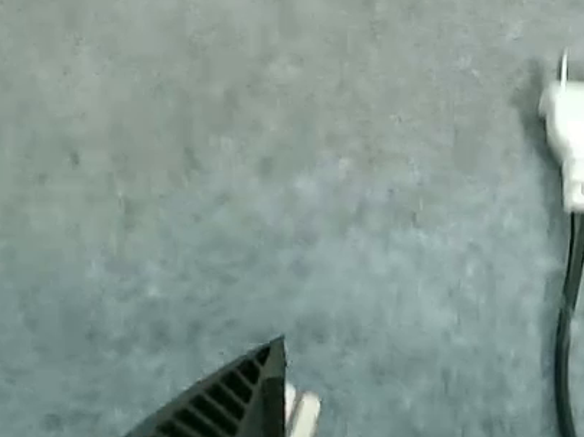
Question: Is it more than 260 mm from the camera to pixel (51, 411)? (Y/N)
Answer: N

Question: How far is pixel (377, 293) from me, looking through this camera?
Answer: Around 193 mm.

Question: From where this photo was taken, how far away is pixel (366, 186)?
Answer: It's roughly 207 mm from the lens.

